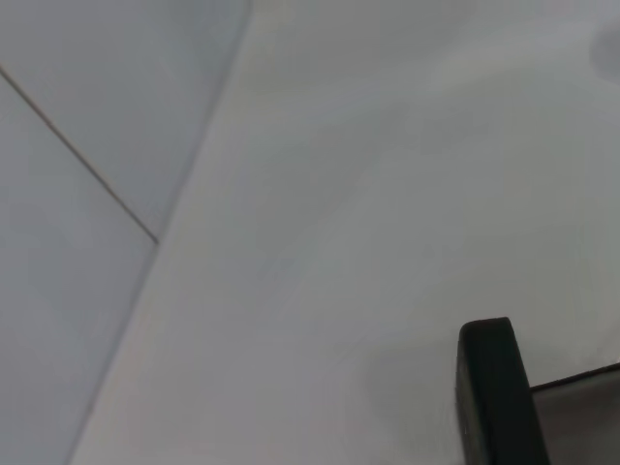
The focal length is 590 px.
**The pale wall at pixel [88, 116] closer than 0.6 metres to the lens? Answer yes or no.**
yes

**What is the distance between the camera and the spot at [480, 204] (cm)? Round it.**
41

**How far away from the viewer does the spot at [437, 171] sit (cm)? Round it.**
45

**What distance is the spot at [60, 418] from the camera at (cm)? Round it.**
40

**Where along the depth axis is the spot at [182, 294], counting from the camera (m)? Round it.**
0.48

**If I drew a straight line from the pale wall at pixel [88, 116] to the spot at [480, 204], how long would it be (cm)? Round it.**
29

